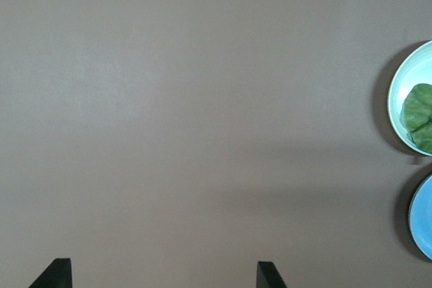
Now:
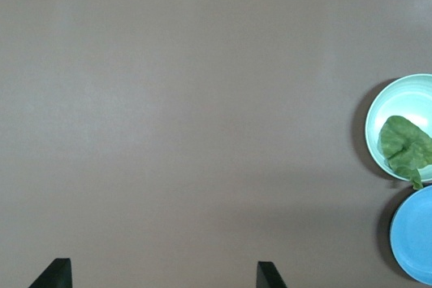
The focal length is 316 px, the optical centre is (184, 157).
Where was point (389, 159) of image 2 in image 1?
[412, 133]
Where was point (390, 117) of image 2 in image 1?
[416, 85]
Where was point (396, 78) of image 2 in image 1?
[427, 40]
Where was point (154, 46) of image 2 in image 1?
[152, 6]
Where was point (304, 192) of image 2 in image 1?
[316, 168]
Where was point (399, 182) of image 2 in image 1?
[423, 158]
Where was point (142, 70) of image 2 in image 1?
[139, 33]
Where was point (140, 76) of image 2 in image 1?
[136, 41]
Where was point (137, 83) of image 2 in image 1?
[134, 48]
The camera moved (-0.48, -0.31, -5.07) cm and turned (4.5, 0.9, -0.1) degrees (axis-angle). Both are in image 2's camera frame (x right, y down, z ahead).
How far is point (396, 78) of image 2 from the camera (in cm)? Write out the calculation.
Match in image 1: (427, 40)
Lens distortion: small
Corrected for the turn = (427, 40) rotated by (-4.5, -0.9, 0.1) degrees = (413, 69)
Disparity in x = 413 - 396 = 17 px
Pixels from centre = 413 - 184 = 229 px
Depth = (focal length × move right - pixels from centre × move ahead) / disparity = (316 × (-0.48) - 229 × (-5.07)) / 17 = (-151.68 - (-1161.03)) / 17 = 1009.35 / 17 = 59.4 cm
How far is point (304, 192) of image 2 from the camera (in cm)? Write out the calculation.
Match in image 1: (316, 168)
Lens distortion: small
Corrected for the turn = (316, 168) rotated by (-4.5, -0.9, 0.1) degrees = (311, 193)
Disparity in x = 311 - 304 = 7 px, too small to triangulate
Estimated depth ≈ 61.4 cm
